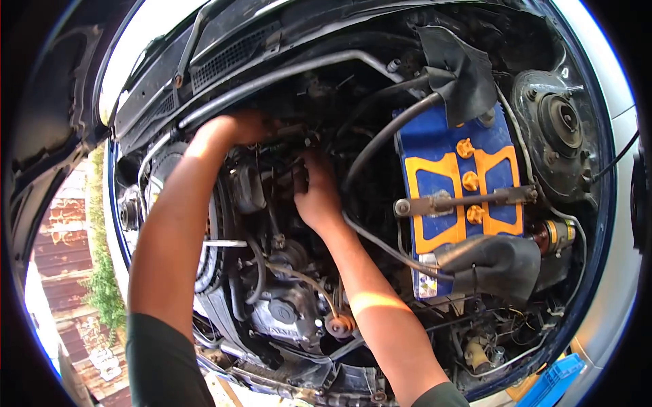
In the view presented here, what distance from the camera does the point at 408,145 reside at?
0.238 meters

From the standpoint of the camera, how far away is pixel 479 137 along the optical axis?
0.207 metres

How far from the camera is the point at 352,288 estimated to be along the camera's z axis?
294 millimetres

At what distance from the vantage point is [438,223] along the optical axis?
228 mm

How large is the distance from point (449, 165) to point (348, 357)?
1.768 ft

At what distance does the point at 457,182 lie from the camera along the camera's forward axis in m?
0.220

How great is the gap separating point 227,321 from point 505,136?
0.584 metres

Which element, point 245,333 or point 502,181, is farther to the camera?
point 245,333

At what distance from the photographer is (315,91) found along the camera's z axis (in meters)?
0.356

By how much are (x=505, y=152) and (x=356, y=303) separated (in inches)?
11.79

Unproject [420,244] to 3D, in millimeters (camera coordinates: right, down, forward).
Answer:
(112, 52, 235)

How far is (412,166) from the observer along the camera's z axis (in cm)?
23.5

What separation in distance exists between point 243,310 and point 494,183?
1.486ft

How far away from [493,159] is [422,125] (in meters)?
0.105

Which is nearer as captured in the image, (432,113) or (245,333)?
(432,113)

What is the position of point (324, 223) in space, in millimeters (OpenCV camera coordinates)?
(-7, 32, 323)

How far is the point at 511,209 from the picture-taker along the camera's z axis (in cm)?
19.3

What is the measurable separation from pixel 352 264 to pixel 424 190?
148 millimetres

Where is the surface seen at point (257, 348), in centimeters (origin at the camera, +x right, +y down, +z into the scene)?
(-17.1, 35.1, 38.8)

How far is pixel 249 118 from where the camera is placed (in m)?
0.303
